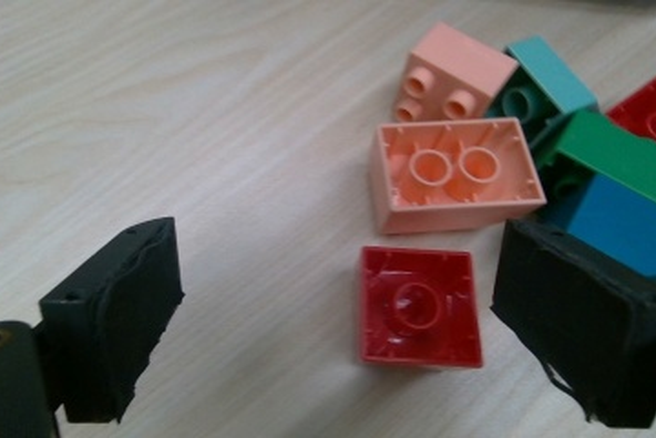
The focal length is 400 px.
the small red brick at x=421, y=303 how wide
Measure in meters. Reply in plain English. The width of the small red brick at x=421, y=303 is 0.033 meters.
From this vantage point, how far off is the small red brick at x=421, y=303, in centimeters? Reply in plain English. From where the picture was taken, the small red brick at x=421, y=303 is about 11.8 centimeters away.
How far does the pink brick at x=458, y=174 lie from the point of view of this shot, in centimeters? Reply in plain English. Along the camera's viewing axis, the pink brick at x=458, y=174 is 12.8 centimeters out.
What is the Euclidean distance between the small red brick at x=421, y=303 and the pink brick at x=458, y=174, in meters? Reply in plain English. Measured in 3D, the distance from the small red brick at x=421, y=303 to the pink brick at x=458, y=174 is 0.044 meters.
